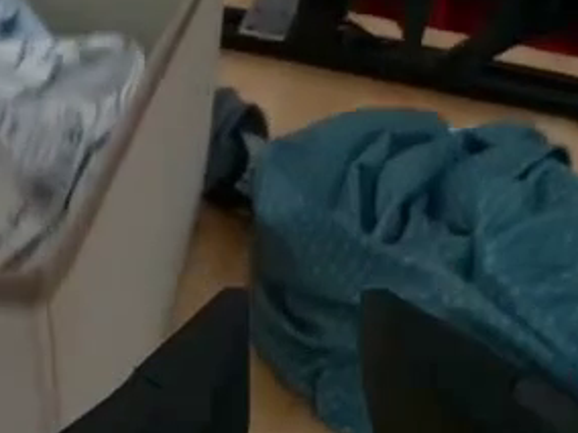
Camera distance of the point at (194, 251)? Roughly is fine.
44 cm
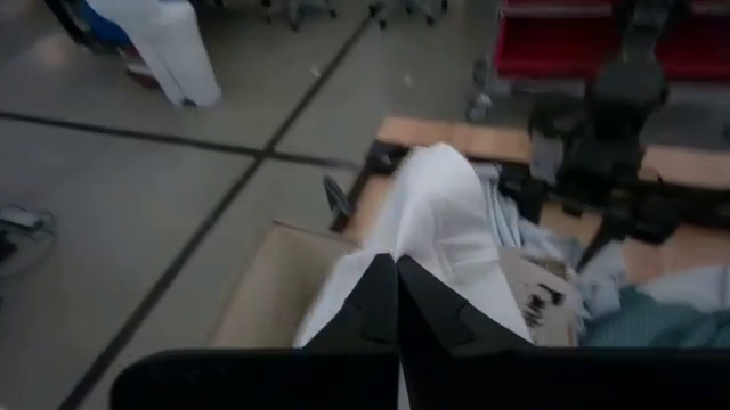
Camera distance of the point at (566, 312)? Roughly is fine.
31 cm
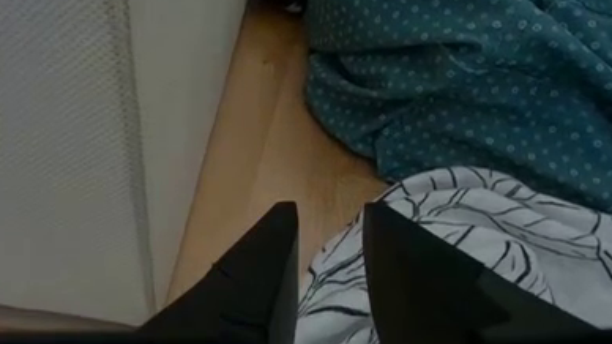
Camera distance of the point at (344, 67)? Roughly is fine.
28 cm
